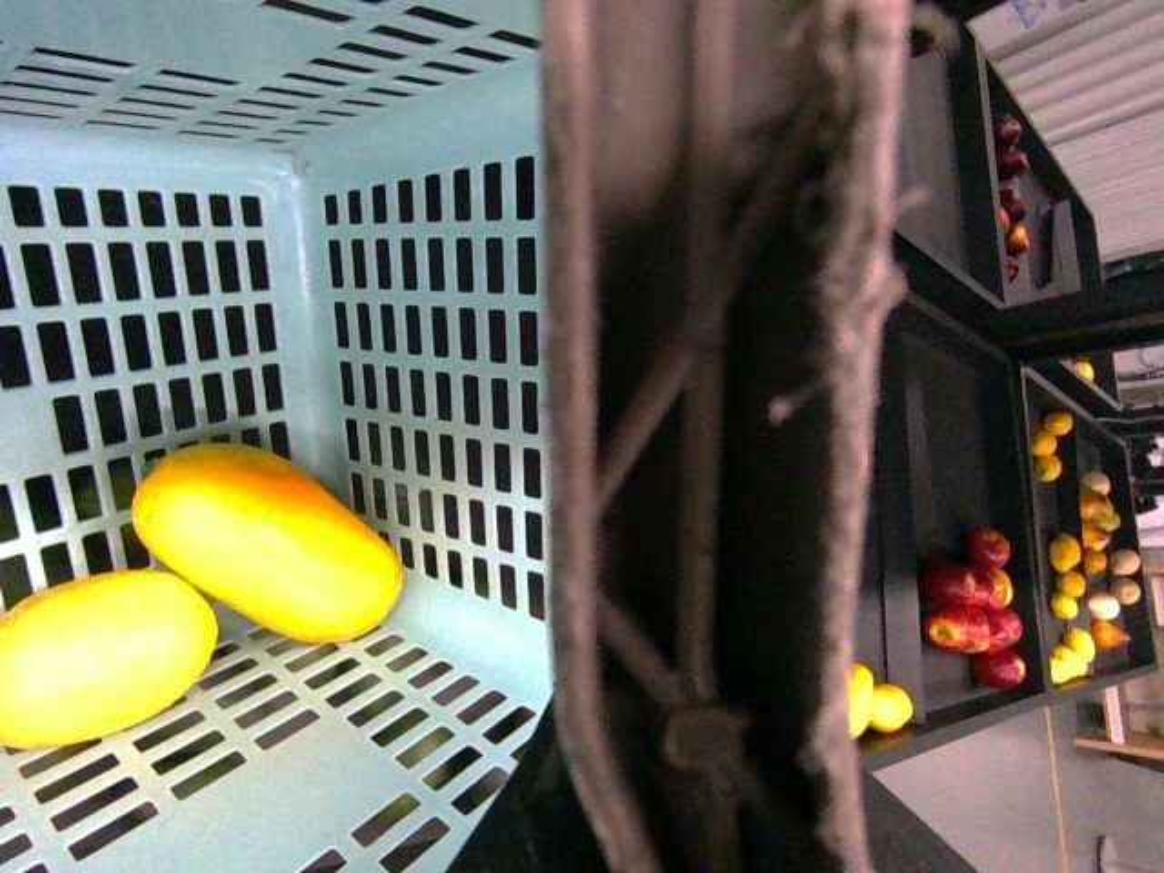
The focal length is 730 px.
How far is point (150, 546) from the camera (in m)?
0.274
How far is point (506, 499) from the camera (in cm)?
28.2
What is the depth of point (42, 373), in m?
0.258
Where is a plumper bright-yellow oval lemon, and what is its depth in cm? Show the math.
Position in the image: (97, 657)
Endpoints: (83, 578), (121, 730)
Apparent size = √((121 - 83)² + (730 - 578)²) = 157 px
Actual size ≈ 5.5 cm
Distance from the camera = focal length · actual size / apparent size = 730 · 5.5 / 157 = 25.6 cm
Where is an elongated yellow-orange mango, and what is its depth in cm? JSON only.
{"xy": [266, 539], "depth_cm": 27.6}
